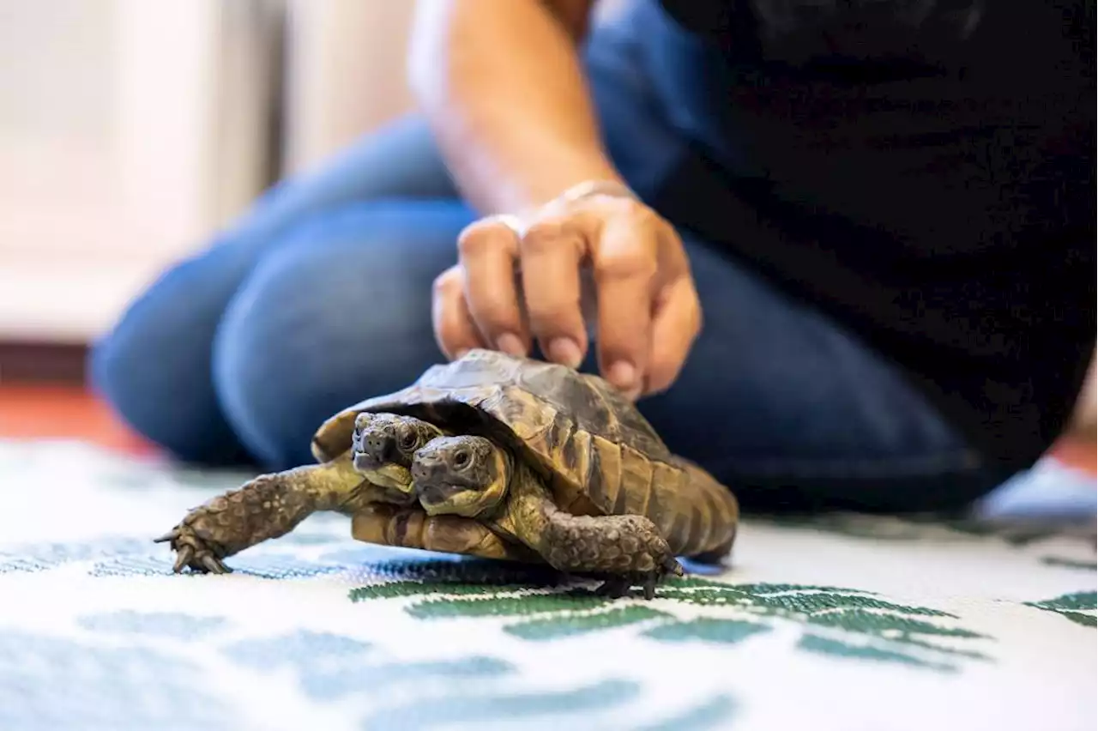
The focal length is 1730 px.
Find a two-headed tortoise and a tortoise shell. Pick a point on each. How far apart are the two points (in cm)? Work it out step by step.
Two-headed tortoise: at (491, 478), depth ≈ 60.2 cm
Tortoise shell: at (537, 429), depth ≈ 60.7 cm
Offset in the image plane ≈ 2.3 cm
Depth offset = 60.7 − 60.2 = 0.5 cm
Total distance = √(offset in the image plane² + depth offset²) = √(2.3² + 0.5²) = 2.4 cm
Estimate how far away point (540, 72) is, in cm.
86.2
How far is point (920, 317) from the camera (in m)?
0.903
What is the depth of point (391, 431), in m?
0.593
